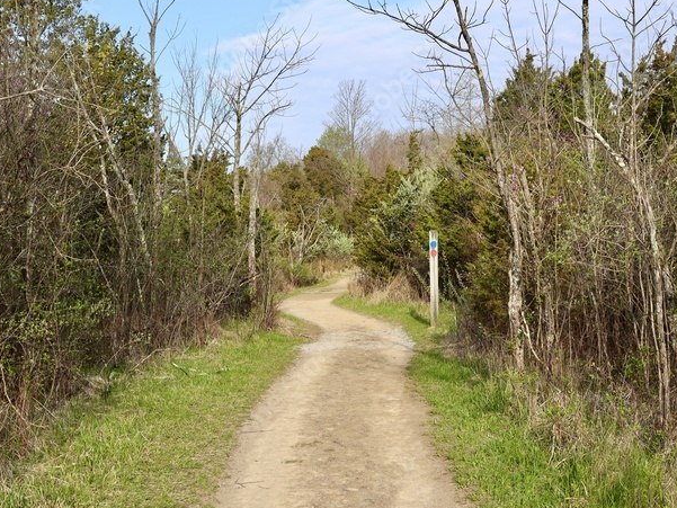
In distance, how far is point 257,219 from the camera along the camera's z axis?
16.5m

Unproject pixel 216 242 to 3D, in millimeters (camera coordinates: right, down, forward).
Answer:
(-2223, -206, 12561)

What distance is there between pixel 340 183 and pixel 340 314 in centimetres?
2761

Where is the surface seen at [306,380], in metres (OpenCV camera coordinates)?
(-0.47, 1.86, 10.17)

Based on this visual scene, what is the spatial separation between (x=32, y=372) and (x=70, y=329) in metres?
1.03

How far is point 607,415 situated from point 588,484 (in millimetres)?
1451

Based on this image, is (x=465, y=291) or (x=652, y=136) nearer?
(x=652, y=136)

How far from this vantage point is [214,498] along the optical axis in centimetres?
547

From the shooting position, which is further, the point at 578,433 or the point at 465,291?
the point at 465,291

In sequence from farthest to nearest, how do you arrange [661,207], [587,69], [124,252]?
[124,252] → [587,69] → [661,207]

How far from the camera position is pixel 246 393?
29.6ft

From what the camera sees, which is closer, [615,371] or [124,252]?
[615,371]

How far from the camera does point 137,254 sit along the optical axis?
10259 mm

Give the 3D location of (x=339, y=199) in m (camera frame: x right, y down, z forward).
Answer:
(0.06, -3.49, 44.49)

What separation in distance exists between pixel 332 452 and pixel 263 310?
795 centimetres

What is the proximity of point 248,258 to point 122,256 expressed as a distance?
489cm

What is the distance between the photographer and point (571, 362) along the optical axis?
311 inches

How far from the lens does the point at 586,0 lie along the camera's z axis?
7.42 metres

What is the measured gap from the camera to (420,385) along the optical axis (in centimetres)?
961

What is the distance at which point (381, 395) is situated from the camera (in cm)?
912

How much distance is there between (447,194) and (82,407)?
39.5ft

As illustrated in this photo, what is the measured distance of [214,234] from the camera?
1260cm

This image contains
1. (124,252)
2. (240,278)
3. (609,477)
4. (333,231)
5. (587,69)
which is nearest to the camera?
(609,477)
